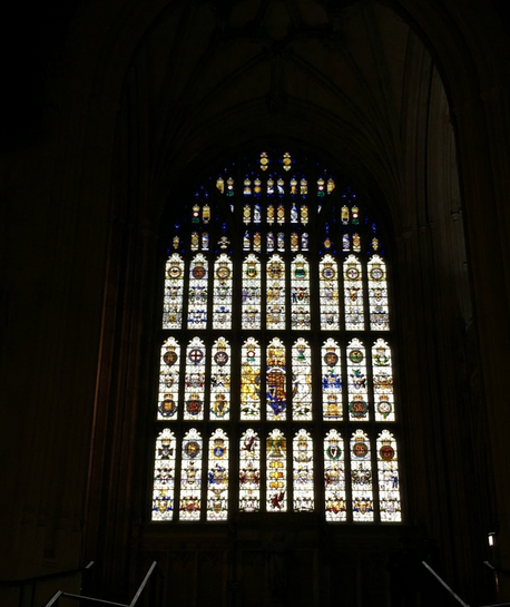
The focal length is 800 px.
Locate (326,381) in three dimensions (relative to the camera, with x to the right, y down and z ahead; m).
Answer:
(1.57, 1.70, 17.49)

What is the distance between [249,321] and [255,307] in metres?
0.37

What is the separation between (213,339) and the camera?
17.9 metres

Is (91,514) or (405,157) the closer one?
(91,514)

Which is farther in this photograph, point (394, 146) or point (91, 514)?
point (394, 146)

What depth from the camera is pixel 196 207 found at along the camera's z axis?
19501 mm

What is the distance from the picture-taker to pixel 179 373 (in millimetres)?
17542

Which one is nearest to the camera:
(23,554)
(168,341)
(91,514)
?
(23,554)

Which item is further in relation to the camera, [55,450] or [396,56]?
[396,56]

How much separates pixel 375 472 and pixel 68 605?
8642 millimetres

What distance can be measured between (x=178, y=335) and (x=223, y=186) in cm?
410

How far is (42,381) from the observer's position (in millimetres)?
9751

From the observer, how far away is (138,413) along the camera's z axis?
1655 centimetres

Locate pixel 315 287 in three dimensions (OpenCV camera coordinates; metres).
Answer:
(1.39, -0.36, 18.44)

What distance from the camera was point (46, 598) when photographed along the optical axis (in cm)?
876

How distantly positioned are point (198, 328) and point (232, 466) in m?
3.27

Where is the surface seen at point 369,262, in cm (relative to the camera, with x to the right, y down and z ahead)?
(267, -96, 1883)

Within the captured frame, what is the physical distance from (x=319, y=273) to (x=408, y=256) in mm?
2119

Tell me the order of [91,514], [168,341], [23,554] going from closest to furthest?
[23,554], [91,514], [168,341]

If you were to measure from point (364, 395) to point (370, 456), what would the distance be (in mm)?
1347

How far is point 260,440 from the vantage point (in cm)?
1682

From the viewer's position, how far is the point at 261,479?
16436 millimetres

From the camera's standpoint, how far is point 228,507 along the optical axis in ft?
52.8
